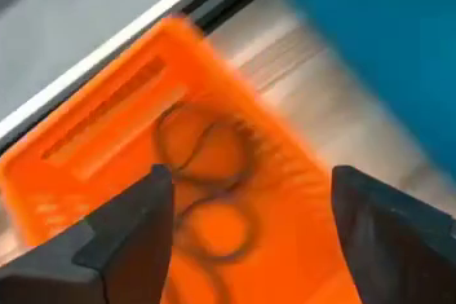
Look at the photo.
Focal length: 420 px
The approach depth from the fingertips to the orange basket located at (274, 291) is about 6 centimeters.
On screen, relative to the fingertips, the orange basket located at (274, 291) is lower.
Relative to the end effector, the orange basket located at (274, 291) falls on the right.
